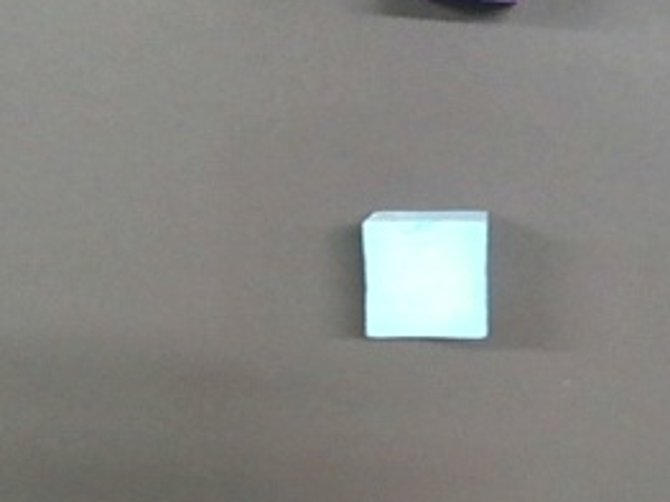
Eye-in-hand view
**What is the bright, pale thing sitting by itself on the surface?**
A light cyan block

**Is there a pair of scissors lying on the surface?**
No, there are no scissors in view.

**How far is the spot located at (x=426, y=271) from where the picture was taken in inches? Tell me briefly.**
About 19.4 inches from the camera.

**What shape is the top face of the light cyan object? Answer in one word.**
Square

